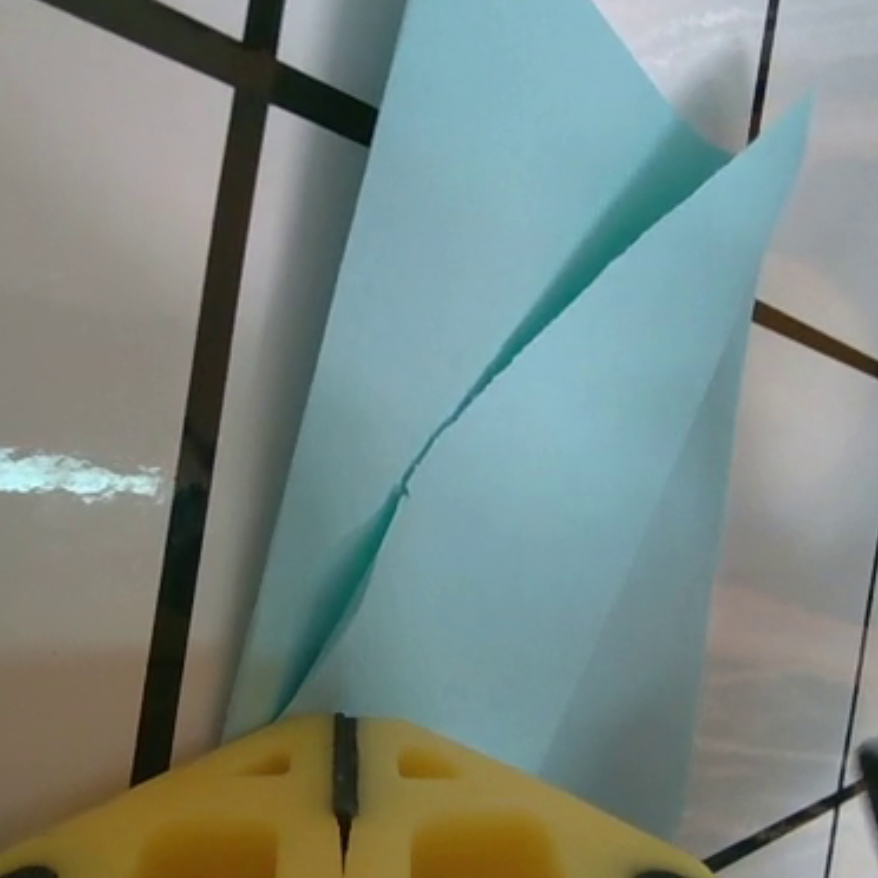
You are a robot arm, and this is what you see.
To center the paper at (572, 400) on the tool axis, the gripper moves 2.9 centimetres right and 2.3 centimetres up.
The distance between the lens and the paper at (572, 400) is 11.7 centimetres.
